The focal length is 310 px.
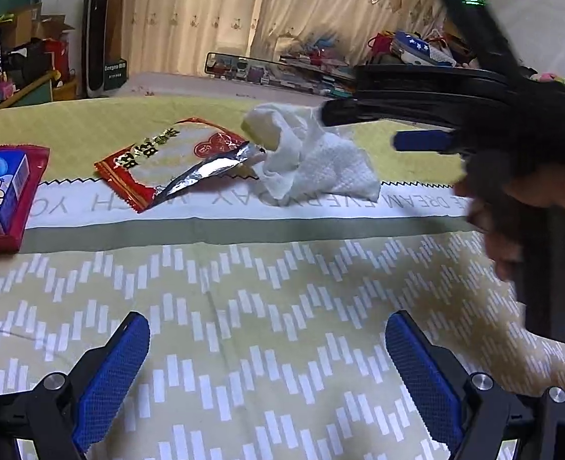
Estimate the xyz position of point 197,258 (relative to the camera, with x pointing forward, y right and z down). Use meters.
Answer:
(0.174, -0.049, 0.016)

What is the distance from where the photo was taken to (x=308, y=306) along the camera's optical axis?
0.556ft

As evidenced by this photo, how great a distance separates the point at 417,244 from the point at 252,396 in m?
0.178

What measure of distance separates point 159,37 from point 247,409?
2754 millimetres

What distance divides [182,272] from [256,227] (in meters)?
0.061

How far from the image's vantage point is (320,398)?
0.131 meters

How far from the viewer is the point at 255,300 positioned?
16.4cm

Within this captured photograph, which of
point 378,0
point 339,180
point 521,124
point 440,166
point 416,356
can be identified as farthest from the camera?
point 378,0

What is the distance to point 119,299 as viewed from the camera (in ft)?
0.464

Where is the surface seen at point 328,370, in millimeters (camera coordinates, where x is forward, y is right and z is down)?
(143, 23, 70)

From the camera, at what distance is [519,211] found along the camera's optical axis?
0.132 metres

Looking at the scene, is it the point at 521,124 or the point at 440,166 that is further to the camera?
the point at 440,166

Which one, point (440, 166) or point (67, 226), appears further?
point (440, 166)

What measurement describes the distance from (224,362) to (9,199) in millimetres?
169

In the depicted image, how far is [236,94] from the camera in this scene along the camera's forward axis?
6.210 feet

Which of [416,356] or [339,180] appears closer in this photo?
[416,356]

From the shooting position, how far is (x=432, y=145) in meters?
0.251

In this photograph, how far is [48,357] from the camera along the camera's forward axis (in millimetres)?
106

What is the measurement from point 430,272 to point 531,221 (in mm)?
101

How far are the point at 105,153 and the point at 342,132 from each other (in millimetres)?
209

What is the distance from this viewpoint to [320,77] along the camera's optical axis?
2.273m

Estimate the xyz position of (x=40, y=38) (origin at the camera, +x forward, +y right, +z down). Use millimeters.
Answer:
(1170, -1424, -1167)

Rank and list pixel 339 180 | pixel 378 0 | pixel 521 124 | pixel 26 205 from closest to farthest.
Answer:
pixel 521 124
pixel 26 205
pixel 339 180
pixel 378 0
